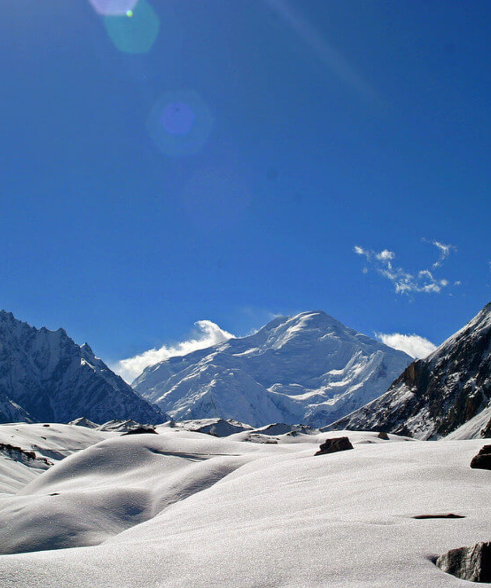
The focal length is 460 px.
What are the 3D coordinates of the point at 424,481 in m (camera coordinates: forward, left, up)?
(12.42, -4.78, -5.03)

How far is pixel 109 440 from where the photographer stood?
34.9 meters

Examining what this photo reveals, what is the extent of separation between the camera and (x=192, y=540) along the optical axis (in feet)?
29.3

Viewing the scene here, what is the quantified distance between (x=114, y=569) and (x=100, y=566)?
204mm

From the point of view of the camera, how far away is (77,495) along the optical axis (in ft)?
70.8

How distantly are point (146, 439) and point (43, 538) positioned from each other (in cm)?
1827

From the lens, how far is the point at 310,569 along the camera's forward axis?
6.09 meters

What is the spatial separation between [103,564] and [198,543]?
87.6 inches

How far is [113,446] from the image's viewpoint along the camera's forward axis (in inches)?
1311

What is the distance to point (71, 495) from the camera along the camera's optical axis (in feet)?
70.5

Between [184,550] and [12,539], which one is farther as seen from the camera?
[12,539]

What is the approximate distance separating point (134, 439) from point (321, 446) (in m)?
15.3

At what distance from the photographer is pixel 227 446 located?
38120 millimetres

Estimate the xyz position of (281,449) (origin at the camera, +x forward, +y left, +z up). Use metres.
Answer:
(37.24, -2.85, -12.50)

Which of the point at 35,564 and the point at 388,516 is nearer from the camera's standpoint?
the point at 35,564

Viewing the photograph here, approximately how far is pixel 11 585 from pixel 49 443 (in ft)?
251

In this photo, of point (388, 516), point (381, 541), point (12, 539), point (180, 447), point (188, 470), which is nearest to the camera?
point (381, 541)

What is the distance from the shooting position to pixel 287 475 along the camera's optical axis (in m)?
17.5

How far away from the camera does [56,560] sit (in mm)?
6445

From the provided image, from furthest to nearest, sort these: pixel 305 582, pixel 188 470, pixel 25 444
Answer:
pixel 25 444 → pixel 188 470 → pixel 305 582

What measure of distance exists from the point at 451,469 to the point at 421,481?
5.93ft

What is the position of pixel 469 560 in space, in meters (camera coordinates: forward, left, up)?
(5.91, -2.84, -3.39)

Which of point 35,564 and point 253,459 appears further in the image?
point 253,459
